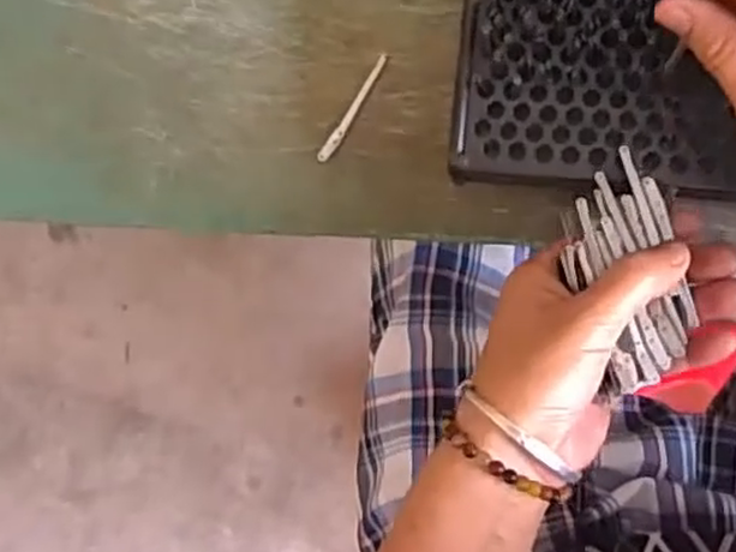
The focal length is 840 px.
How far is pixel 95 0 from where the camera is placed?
0.484 metres

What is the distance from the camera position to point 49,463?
1.194 meters

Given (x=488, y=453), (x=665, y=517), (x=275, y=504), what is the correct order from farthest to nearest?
(x=275, y=504) → (x=665, y=517) → (x=488, y=453)

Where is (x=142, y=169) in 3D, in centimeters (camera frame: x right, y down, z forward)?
(-12.7, -6.0, 48.0)

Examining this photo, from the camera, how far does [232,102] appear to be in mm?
470

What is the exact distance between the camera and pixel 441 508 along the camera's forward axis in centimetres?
33.0

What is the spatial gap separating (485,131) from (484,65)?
0.030m

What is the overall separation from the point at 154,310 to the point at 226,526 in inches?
12.23

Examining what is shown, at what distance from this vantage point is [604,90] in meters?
0.367

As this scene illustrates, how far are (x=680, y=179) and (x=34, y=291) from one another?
1024 millimetres

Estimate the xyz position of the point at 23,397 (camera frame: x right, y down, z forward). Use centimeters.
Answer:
(-48.1, 17.0, 119.5)

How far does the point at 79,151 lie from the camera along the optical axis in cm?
48.6

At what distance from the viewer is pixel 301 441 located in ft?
3.704

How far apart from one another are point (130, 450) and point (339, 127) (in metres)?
0.846

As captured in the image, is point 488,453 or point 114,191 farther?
point 114,191

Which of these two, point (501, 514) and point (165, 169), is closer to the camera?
point (501, 514)

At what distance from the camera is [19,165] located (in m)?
0.496

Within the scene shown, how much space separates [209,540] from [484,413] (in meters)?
0.926

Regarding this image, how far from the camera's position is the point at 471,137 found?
37.8cm

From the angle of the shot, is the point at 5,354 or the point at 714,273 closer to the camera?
the point at 714,273

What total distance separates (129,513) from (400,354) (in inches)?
31.07

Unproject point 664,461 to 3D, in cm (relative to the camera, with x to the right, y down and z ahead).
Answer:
(17.3, 10.8, 47.9)

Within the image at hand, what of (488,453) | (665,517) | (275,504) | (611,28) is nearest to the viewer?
(488,453)
